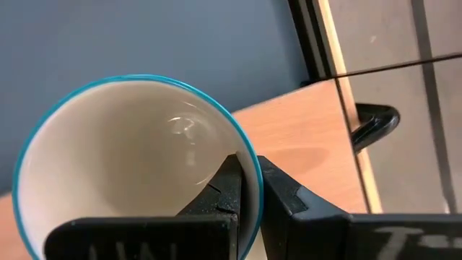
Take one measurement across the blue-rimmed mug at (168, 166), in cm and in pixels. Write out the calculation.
Physical span ~ 9.7 cm
Edges: (16, 167), (259, 166)
Span in the image = sqrt((259 - 16)**2 + (167 - 166)**2) = 243 px
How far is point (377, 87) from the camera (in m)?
1.253
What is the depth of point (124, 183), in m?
0.121
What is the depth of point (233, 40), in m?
0.233
